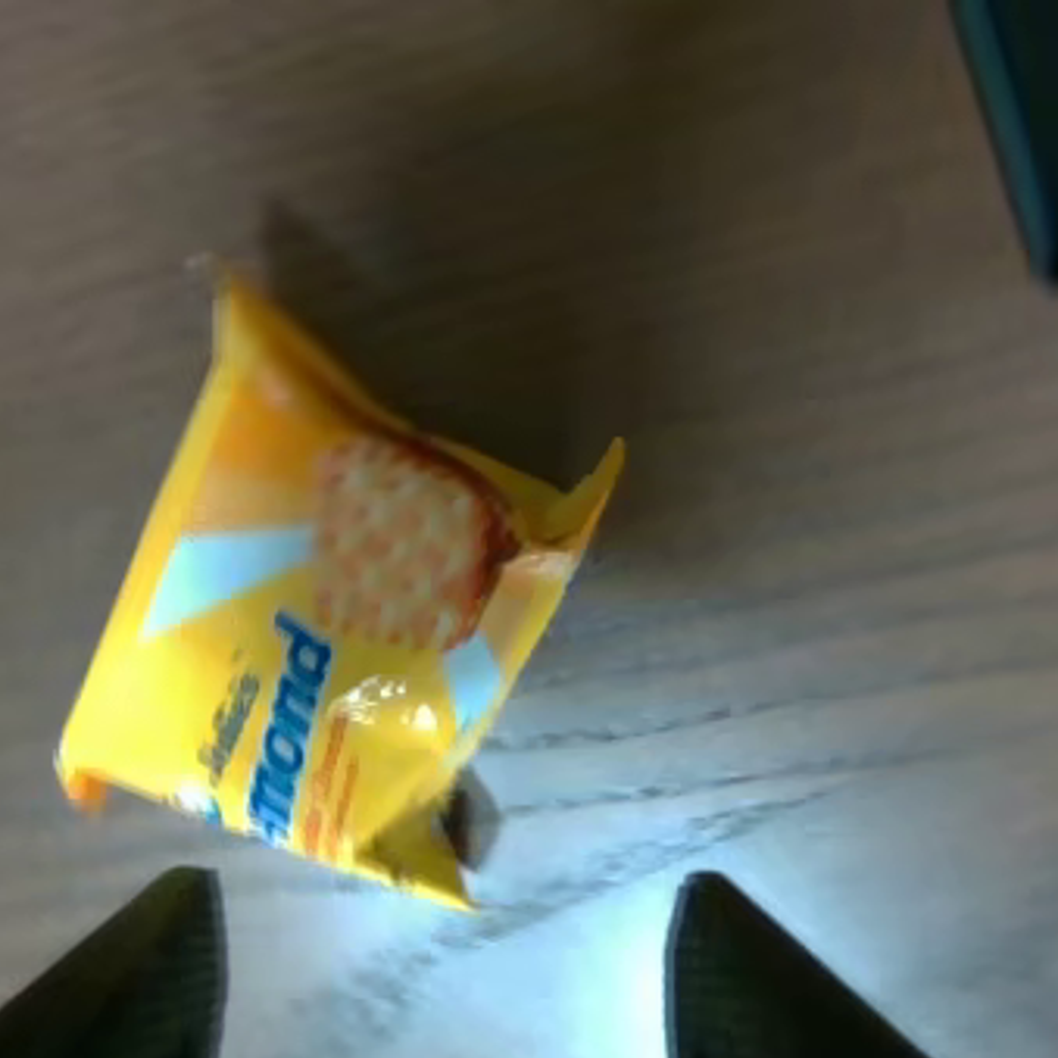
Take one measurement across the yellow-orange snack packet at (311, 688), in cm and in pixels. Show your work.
True span ≈ 5.4 cm
Edge pixels: (260, 838), (404, 422)
Span in pixels = √((404 - 260)² + (838 - 422)²) = 440 px
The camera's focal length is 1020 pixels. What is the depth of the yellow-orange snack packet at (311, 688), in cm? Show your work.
Distance from the camera = focal length × true span / span in pixels = 1020 × 5.4 / 440 = 12.5 cm
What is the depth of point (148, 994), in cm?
7.4
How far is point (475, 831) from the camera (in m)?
0.15
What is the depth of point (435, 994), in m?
0.16
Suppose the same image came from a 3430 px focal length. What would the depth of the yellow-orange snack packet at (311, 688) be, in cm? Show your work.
Distance from the camera = focal length × true span / span in pixels = 3430 × 5.4 / 440 = 42.1 cm
